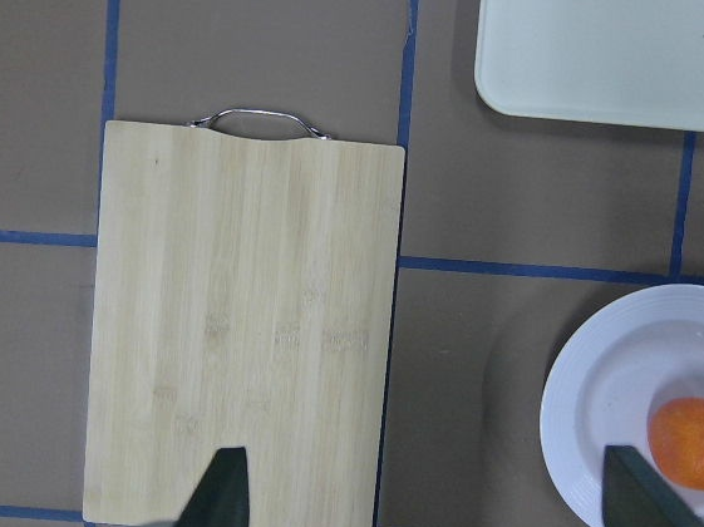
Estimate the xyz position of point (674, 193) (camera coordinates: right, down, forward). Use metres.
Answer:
(0.273, -0.059, 0.479)

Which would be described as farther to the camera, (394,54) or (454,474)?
(454,474)

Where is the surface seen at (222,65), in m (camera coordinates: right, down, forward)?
(-0.105, -0.161, 0.475)

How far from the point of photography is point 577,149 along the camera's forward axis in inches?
18.77

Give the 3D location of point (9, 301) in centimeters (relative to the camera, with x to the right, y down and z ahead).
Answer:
(-28.4, 3.2, 49.4)

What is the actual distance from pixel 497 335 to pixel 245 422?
22.3 centimetres

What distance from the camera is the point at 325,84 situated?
47.5 centimetres

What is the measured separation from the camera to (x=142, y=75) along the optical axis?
47.6cm

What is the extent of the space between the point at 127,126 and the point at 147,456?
0.27m

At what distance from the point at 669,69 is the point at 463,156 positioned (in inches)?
7.28

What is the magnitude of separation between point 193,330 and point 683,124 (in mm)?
440

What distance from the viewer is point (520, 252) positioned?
0.48m

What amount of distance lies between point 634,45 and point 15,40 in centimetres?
50.5

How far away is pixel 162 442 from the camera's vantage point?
19.30 inches

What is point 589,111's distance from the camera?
46.9 cm

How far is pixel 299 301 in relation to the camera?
1.569ft

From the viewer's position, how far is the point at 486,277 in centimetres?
48.8

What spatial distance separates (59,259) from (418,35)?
1.144 feet

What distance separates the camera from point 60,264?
49.0cm
